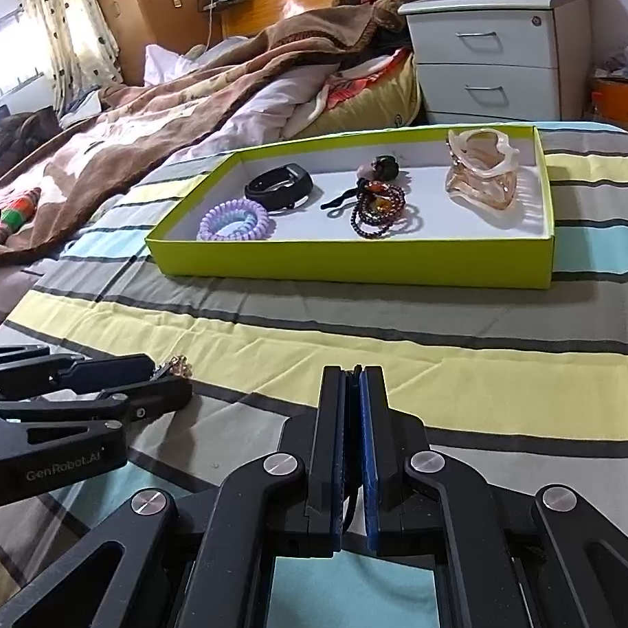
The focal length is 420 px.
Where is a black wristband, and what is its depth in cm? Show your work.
Pixel: (275, 195)
Edge pixels: (254, 201), (308, 174)
Apparent size = √((308 - 254)² + (201 - 174)²) = 60 px
Actual size ≈ 4.8 cm
Distance = focal length · actual size / apparent size = 420 · 4.8 / 60 = 33.6 cm
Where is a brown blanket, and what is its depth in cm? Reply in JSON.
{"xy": [104, 154], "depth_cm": 84.3}
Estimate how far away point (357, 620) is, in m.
0.110
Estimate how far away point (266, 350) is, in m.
0.225
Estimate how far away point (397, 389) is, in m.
0.186
